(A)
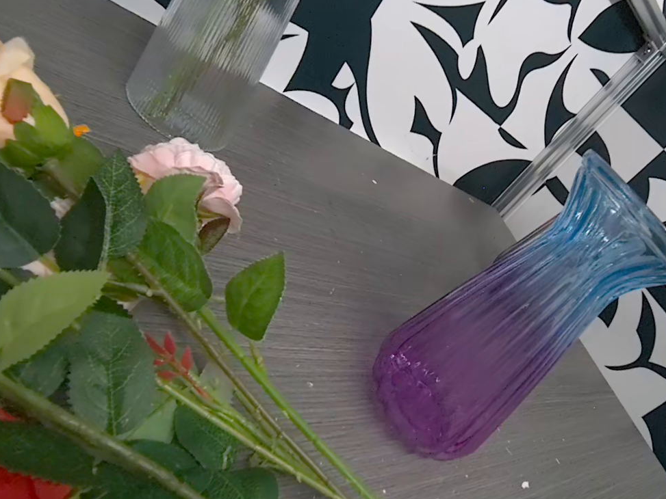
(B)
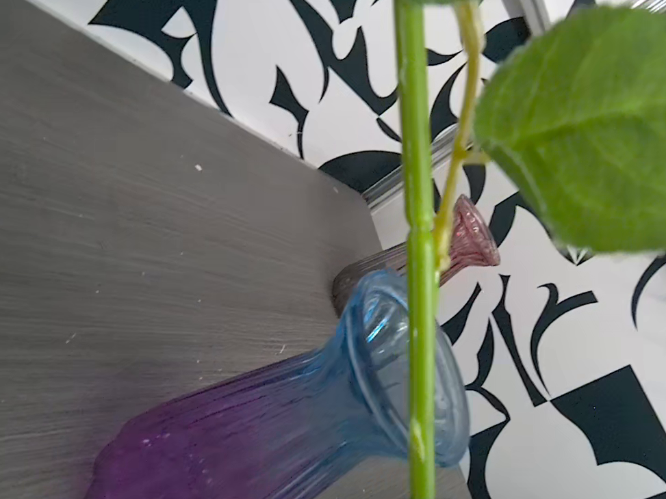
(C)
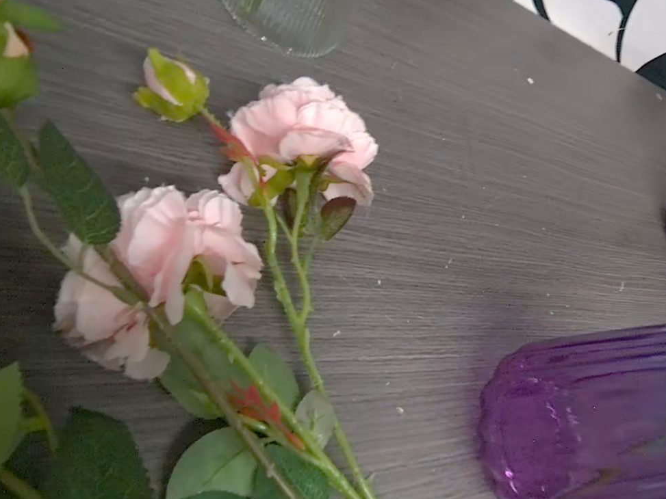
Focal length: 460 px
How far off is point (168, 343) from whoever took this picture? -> about 18.2cm
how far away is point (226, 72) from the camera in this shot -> about 29.1cm
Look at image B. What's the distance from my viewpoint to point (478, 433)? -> about 74.0cm
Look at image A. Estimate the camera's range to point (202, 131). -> about 42.8cm
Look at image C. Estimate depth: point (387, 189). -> about 30.8cm
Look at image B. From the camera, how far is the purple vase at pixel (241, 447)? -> about 25.7cm
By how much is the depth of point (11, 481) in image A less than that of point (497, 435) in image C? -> 8.2cm
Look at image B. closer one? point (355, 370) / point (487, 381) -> point (355, 370)
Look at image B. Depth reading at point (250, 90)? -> about 67.7cm
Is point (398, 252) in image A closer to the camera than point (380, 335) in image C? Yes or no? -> no
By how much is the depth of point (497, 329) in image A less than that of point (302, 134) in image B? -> 48.5cm
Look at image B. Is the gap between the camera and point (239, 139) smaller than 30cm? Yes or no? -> no
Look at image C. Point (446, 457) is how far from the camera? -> about 25.1cm
